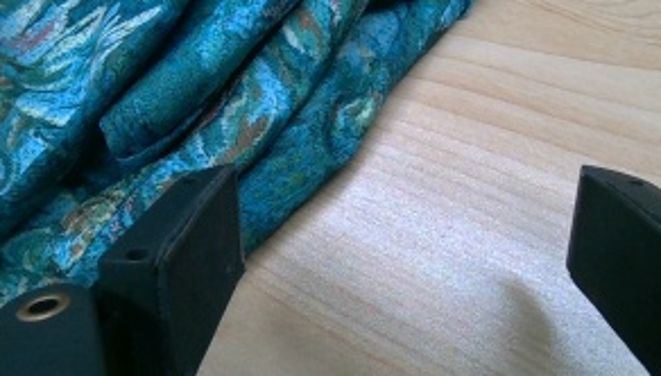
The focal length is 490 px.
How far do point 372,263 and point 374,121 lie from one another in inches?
1.68

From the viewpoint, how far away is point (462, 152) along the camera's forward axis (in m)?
0.13

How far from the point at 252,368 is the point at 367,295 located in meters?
0.03

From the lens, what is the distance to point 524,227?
121 millimetres

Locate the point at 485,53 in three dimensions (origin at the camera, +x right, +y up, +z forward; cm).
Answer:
(4.9, 4.2, 15.0)

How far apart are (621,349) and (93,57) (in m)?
0.15

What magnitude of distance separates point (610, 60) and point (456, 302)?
9.3 centimetres

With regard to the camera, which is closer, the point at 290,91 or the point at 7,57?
the point at 290,91

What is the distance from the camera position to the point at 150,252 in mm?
65

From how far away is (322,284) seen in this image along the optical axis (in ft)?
0.39

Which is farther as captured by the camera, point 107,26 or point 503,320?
point 107,26

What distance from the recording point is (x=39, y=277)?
12.3 cm

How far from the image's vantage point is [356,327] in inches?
4.46

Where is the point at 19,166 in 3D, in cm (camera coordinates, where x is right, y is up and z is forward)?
(-7.5, 0.5, 12.3)

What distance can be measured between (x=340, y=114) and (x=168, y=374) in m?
0.08

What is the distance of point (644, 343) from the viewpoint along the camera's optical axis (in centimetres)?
7.1

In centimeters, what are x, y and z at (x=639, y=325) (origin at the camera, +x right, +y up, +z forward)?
(4.7, -2.1, 7.2)

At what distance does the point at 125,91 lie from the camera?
0.428 feet

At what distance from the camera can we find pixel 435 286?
11.6 centimetres

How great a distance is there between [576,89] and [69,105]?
0.14 m

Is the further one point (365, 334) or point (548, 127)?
point (548, 127)
